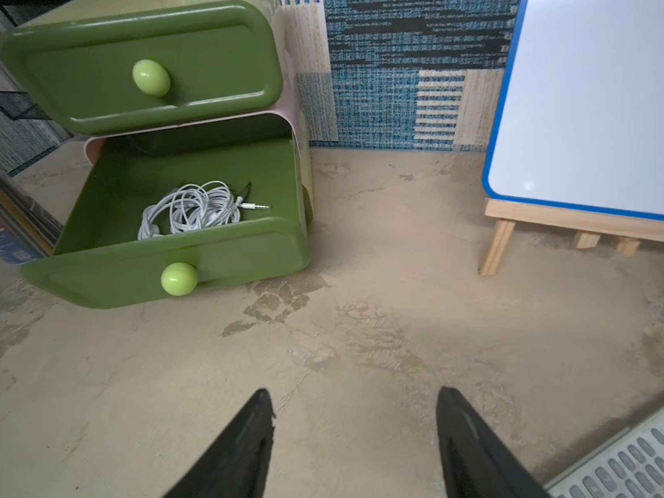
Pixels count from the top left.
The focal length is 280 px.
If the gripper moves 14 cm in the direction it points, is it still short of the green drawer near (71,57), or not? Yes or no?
Yes
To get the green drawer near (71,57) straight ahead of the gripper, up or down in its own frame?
Up
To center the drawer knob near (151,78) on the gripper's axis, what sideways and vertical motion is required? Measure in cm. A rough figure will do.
Left by 16 cm, then up by 10 cm
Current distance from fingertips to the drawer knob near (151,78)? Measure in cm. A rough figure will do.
~27 cm
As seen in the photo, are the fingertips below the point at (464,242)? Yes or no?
Yes
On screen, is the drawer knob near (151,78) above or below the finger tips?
Above
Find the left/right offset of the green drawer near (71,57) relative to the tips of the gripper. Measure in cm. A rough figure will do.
Left by 22 cm
